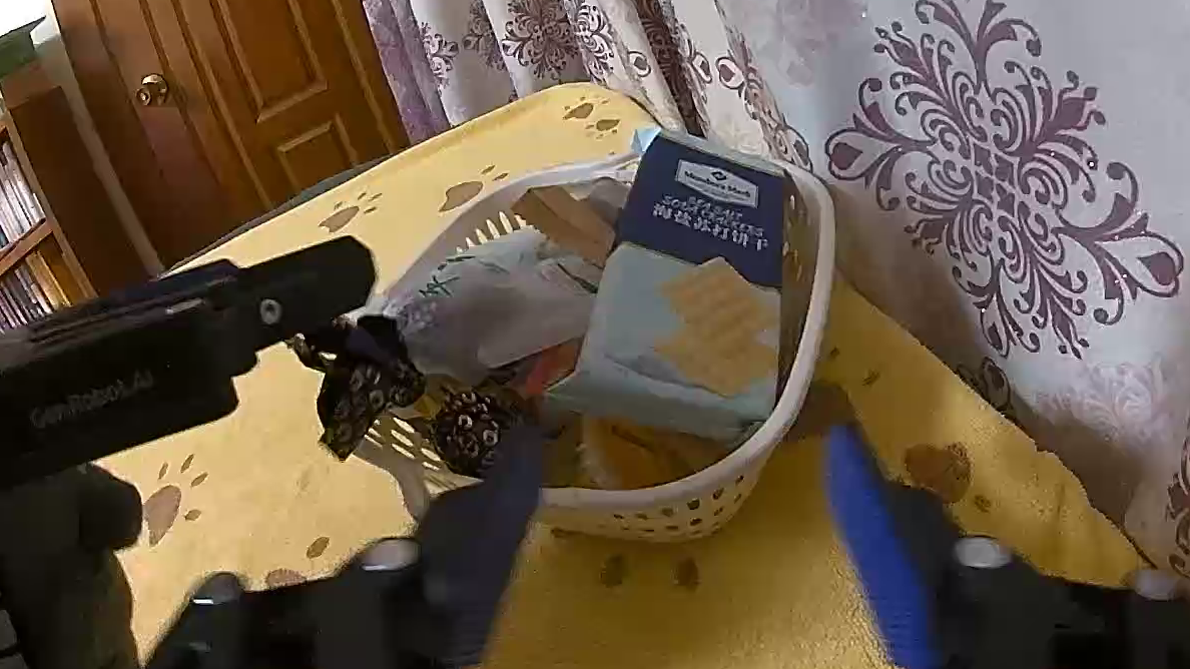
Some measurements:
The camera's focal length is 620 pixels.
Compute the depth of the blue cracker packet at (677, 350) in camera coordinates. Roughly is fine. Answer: around 16 cm
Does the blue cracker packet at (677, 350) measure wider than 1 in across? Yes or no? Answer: yes
